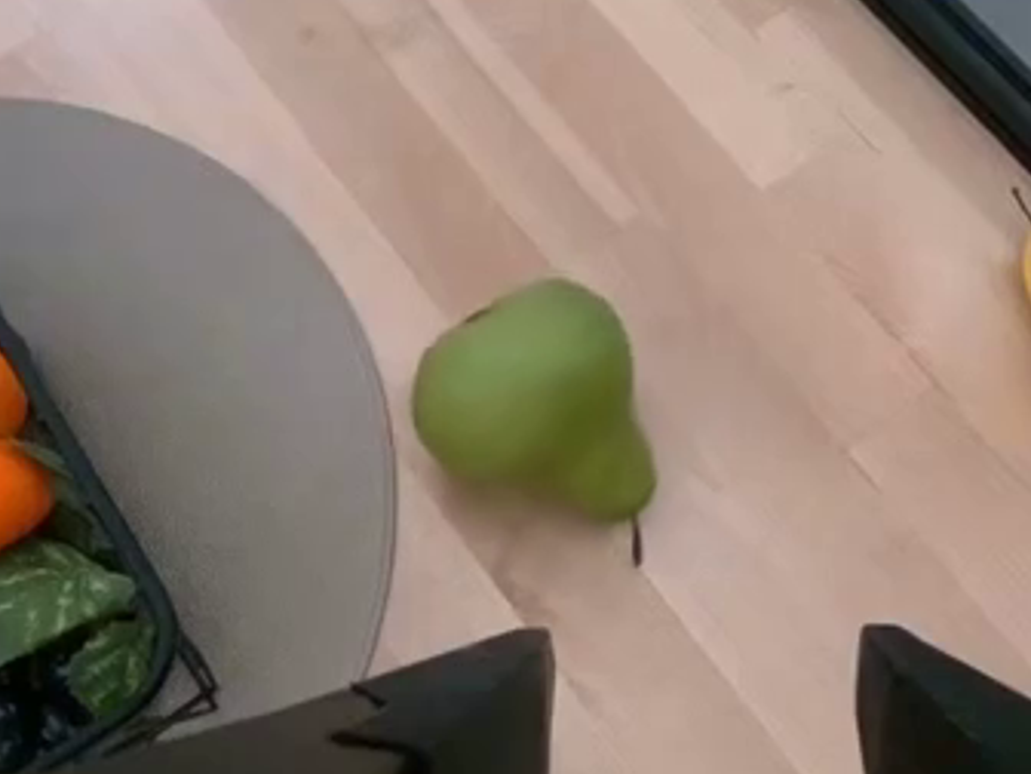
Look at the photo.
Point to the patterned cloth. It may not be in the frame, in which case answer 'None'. None
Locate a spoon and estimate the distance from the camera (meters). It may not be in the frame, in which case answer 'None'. None
